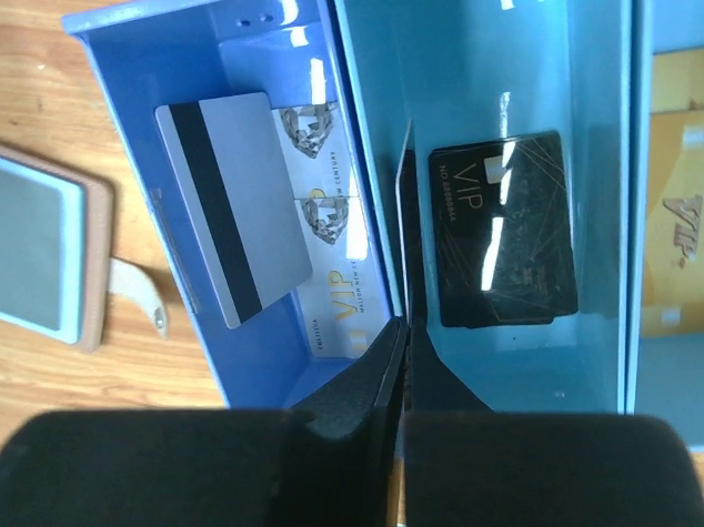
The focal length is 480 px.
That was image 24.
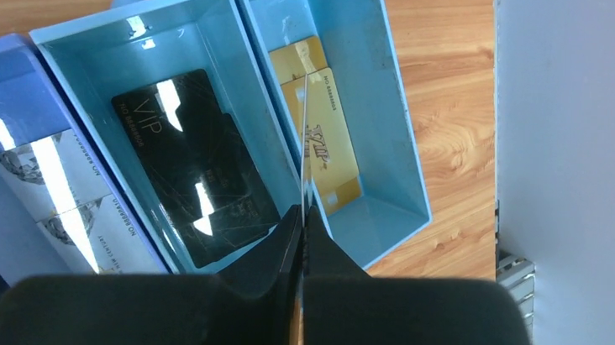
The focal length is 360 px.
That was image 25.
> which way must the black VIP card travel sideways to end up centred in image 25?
right
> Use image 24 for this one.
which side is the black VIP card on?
right
